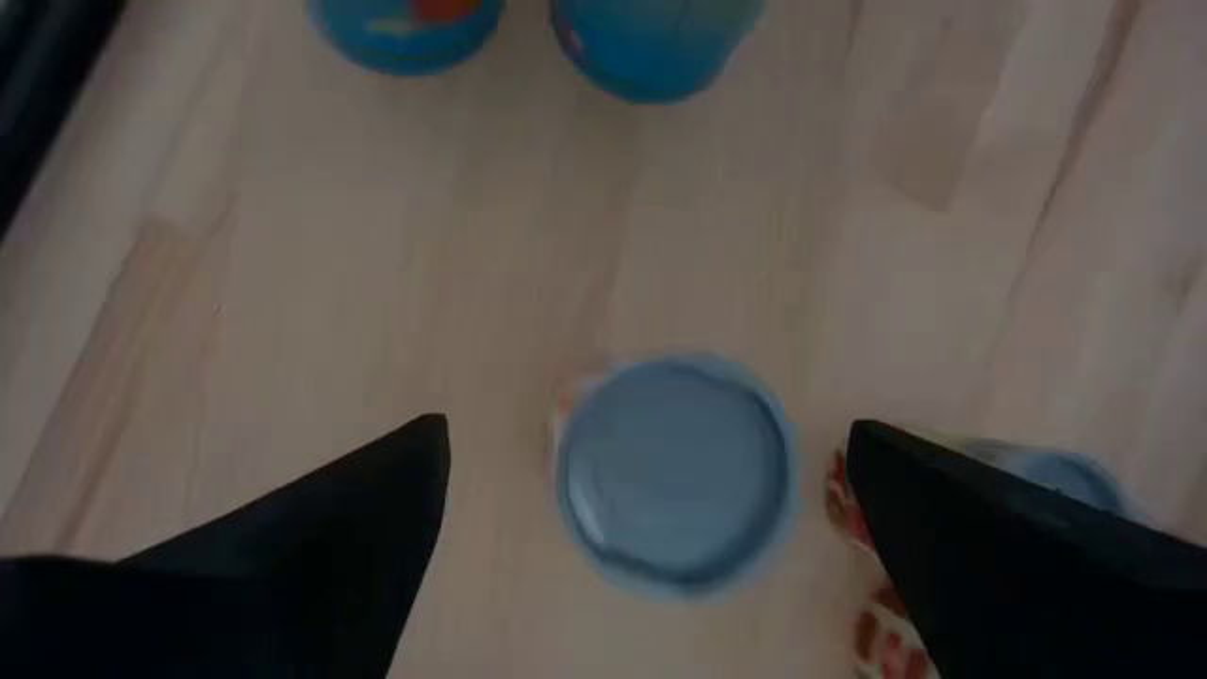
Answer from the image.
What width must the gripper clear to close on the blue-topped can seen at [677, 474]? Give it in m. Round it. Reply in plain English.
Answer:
A gripper closing on the blue-topped can seen at [677, 474] needs an opening of about 0.06m.
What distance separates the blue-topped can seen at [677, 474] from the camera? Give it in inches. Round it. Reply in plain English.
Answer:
Relative to the camera, the blue-topped can seen at [677, 474] sits at a depth of 6in.
